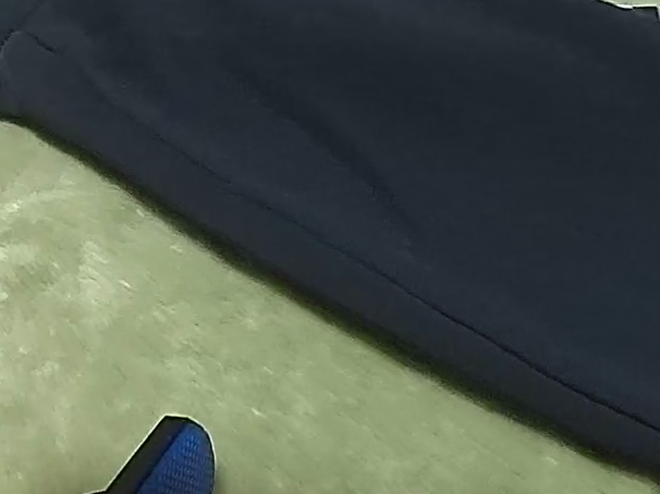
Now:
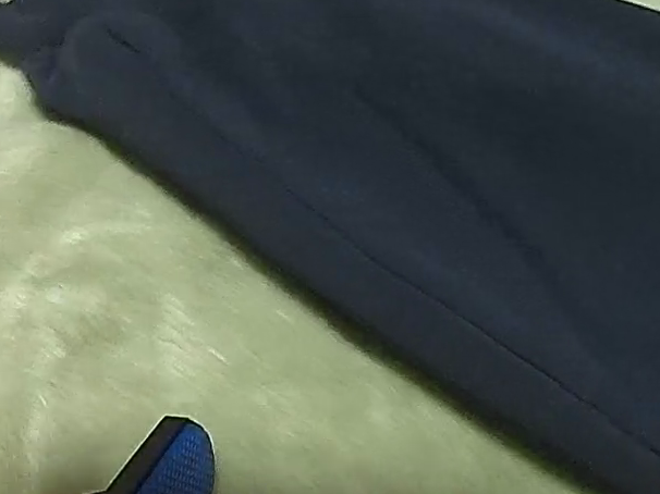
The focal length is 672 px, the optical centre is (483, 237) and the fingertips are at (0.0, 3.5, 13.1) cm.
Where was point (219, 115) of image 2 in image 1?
[123, 99]
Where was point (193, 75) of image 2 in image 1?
[108, 72]
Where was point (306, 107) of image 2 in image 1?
[192, 85]
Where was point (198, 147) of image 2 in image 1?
[107, 126]
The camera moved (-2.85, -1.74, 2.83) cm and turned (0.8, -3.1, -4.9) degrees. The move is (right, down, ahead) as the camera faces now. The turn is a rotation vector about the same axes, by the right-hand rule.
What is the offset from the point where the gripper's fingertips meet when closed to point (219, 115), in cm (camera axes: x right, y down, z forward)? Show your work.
Same point in image 1: (123, 99)
Lens distortion: too large to triangulate
Estimated depth ~ 15.9 cm
Right of the camera ~ -6.7 cm
Down from the camera ~ -3.1 cm
Offset = (right, down, depth) - fingertips = (-6.7, -3.1, 15.9) - (0.0, 3.5, 13.1) = (-6.7, -6.6, 2.8) cm
Would closing now pinch that exact spot? no
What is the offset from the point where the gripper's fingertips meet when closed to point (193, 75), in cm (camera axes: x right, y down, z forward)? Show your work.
Same point in image 1: (108, 72)
Lens distortion: too large to triangulate
Estimated depth ~ 16.7 cm
Right of the camera ~ -7.9 cm
Down from the camera ~ -4.4 cm
Offset = (right, down, depth) - fingertips = (-7.9, -4.4, 16.7) - (0.0, 3.5, 13.1) = (-7.9, -7.9, 3.6) cm
Would closing now pinch that exact spot? no
